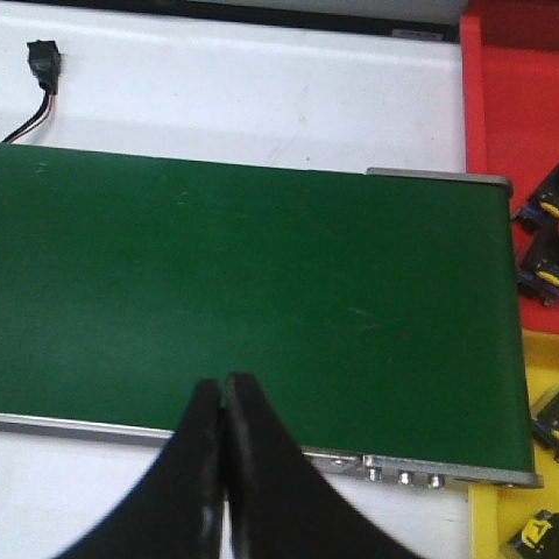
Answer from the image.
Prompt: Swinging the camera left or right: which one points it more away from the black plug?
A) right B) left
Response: A

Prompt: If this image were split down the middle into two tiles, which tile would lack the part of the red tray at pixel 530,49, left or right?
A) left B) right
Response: A

